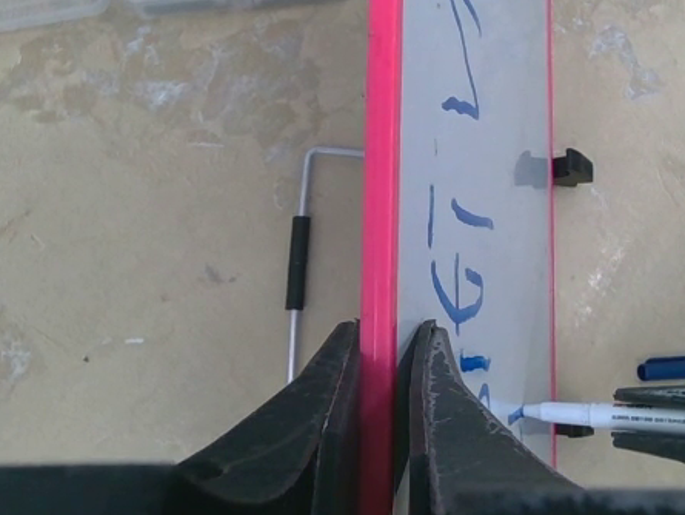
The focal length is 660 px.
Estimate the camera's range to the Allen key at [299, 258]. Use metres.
0.378
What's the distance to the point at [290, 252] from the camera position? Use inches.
14.9
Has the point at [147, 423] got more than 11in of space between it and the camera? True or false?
True.
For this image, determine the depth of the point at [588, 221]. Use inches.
15.8
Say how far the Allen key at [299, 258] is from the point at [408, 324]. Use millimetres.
247
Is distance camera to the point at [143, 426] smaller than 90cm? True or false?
True.
